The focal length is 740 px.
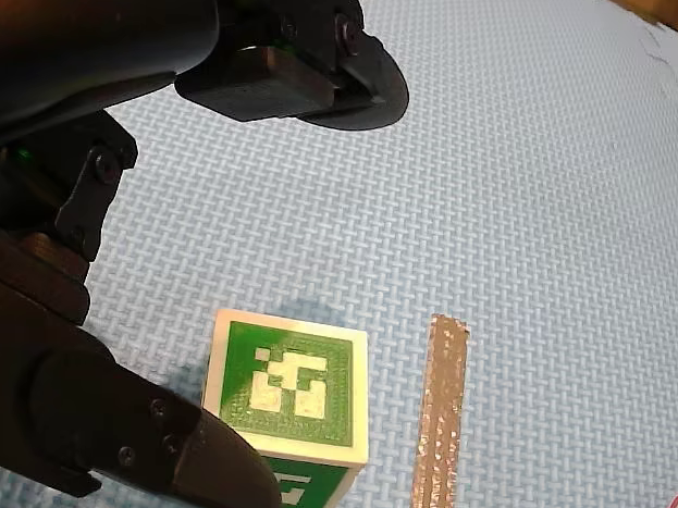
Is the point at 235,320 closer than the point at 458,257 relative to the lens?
Yes

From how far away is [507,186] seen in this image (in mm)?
268

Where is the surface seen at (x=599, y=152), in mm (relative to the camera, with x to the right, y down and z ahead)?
(118, -47, 307)

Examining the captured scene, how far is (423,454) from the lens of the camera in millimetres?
179

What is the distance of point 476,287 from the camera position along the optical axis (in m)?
0.225

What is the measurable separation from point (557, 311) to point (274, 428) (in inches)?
4.86

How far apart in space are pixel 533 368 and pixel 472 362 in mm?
21

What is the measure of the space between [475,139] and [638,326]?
0.325 ft

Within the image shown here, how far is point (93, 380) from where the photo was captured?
0.284 feet

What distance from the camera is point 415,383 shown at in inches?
7.63

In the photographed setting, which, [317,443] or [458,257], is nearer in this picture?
[317,443]

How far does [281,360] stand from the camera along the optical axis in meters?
0.149

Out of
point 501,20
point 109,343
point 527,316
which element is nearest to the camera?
point 109,343

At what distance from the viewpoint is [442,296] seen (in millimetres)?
219

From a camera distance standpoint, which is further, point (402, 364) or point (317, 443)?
point (402, 364)

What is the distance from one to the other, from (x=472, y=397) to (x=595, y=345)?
0.055 metres

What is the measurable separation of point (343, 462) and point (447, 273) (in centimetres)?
10.1

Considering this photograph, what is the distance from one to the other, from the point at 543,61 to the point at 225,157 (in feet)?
0.660

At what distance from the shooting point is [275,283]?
0.206 meters

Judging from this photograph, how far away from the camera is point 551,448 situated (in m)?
0.190

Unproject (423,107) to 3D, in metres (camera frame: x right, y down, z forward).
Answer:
(0.035, -0.059, 0.290)

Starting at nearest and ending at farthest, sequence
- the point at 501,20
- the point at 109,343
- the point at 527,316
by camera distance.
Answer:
1. the point at 109,343
2. the point at 527,316
3. the point at 501,20

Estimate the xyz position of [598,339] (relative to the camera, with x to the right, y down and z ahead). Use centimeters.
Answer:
(8.6, 2.7, 22.5)
